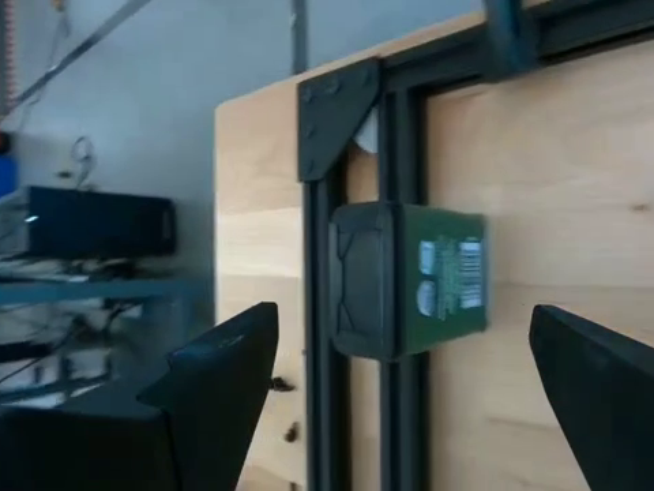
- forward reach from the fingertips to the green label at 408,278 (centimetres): 5
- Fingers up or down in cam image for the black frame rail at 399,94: up
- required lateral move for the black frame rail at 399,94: right
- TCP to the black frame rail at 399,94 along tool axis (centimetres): 15
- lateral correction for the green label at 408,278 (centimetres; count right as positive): 1
